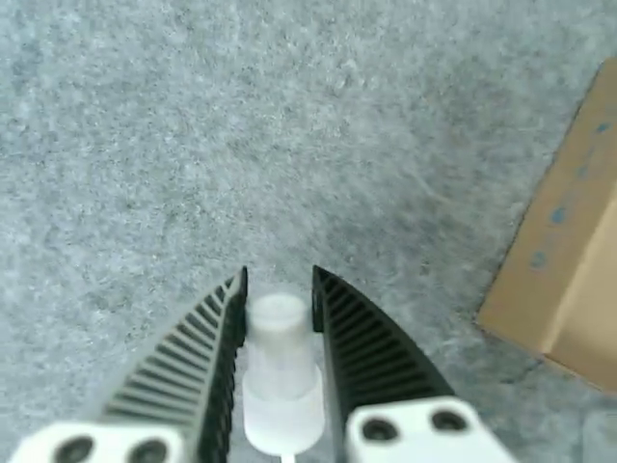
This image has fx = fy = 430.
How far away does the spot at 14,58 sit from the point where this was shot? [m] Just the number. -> 0.189
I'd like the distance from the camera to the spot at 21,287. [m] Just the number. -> 0.200
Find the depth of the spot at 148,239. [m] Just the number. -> 0.201
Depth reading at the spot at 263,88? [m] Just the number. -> 0.200
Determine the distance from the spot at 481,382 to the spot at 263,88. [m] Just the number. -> 0.174
